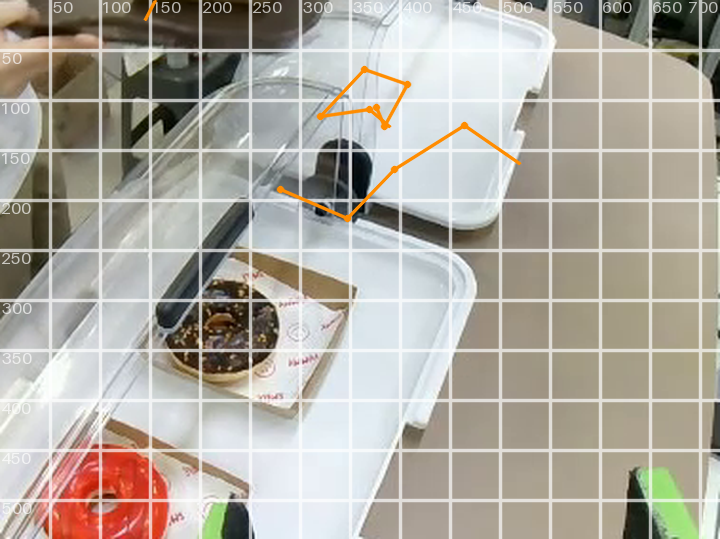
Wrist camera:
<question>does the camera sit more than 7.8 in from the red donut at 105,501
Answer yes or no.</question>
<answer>Yes</answer>
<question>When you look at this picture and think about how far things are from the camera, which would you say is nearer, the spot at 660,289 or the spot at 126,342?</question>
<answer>The spot at 126,342</answer>
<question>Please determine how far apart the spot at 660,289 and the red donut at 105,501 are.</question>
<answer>Roughly 21.4 in</answer>
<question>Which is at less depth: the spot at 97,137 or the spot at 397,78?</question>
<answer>The spot at 397,78</answer>
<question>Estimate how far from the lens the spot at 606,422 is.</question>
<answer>Roughly 21.5 in</answer>
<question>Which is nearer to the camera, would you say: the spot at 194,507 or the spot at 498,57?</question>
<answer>The spot at 194,507</answer>
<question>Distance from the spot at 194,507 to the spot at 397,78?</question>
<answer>Roughly 22.4 in</answer>
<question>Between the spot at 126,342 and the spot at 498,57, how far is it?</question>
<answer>Roughly 27.6 in</answer>
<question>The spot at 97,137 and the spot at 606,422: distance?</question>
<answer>Roughly 72.0 in</answer>
